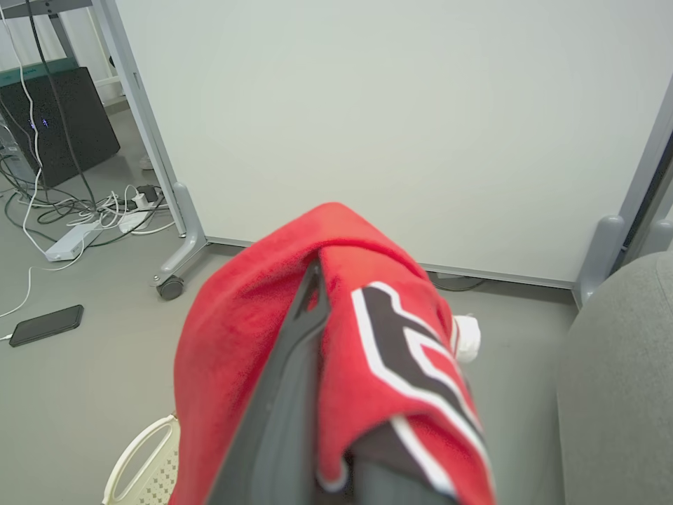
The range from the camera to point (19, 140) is 55.1 inches.
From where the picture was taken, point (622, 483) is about 10.3 inches away.
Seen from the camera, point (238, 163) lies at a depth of 30.6 inches.
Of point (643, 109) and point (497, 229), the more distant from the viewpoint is point (497, 229).
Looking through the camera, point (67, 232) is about 46.1 inches away.
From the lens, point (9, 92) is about 51.4 inches away.
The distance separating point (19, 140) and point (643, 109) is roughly 80.3 inches.
